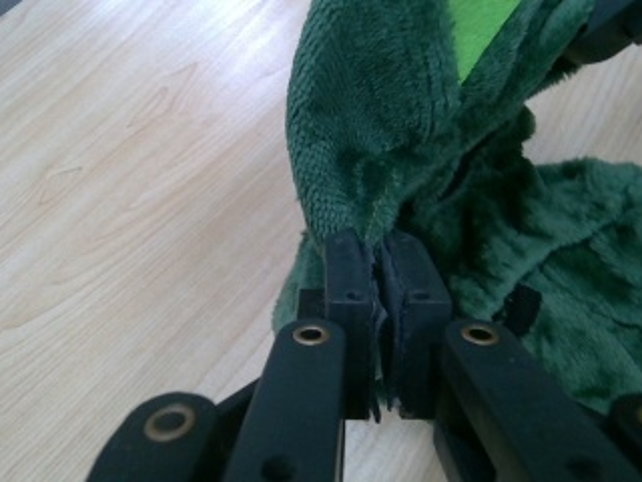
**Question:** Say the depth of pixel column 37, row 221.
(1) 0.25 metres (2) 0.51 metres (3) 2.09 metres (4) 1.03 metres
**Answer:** (1) 0.25 metres

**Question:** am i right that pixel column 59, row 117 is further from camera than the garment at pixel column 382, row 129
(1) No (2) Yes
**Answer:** (2) Yes

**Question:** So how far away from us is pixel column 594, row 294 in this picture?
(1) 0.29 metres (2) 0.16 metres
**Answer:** (2) 0.16 metres

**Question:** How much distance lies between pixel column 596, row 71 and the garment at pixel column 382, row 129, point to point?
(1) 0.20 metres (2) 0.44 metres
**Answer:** (1) 0.20 metres

